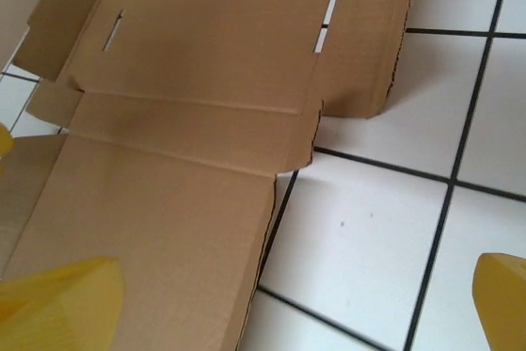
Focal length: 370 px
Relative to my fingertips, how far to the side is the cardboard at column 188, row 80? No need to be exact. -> 4 in to the left, more or less.
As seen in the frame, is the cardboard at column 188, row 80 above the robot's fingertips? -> Yes.
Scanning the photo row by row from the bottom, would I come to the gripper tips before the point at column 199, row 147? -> Yes.
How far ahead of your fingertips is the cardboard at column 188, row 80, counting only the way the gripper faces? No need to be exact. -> About 10 in along the axis.
